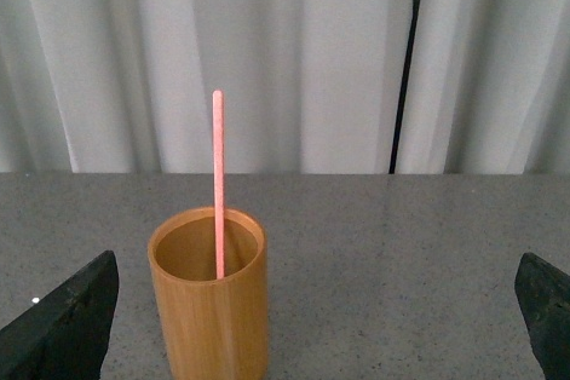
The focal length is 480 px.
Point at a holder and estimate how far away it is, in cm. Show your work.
Location: (209, 326)
Edge pixels: (157, 306), (266, 303)
Apparent size = sqrt((266 - 157)^2 + (306 - 303)^2) = 109 px
Physical size: about 7.5 cm
Distance from the camera = focal length * physical size / apparent size = 480 * 7.5 / 109 = 33.0 cm
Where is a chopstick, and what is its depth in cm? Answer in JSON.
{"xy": [217, 180], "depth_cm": 35.5}
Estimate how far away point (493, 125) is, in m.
0.627
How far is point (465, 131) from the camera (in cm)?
66.2
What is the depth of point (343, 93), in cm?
59.1
